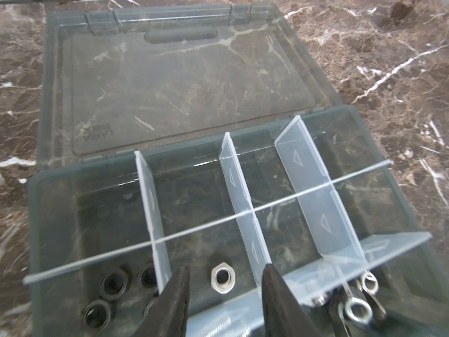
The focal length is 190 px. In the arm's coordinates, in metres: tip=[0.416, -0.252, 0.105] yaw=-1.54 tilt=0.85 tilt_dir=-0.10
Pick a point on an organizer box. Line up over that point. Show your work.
Organizer box: at (54, 204)
Where the gripper would land: (210, 263)
Error right in the picture ~ -0.126 m
Error up in the picture ~ 0.043 m
Picture right, in the arm's axes = (cos(yaw), sin(yaw)) = (cos(-1.54), sin(-1.54)) = (0.031, -1.000)
Picture up, in the arm's axes = (-sin(yaw), cos(yaw)) = (1.000, 0.031)
Move = error right * picture right + error up * picture up = -0.126 * (0.031, -1.000) + 0.043 * (1.000, 0.031) = (0.039, 0.127) m
New position = tip + move = (0.416, -0.252) + (0.039, 0.127) = (0.455, -0.125) m
Length of the move = sqrt(0.039**2 + 0.127**2) = 0.133 m
Already lined up (within 0.02 m)? 0.133 >= 0.02, so no
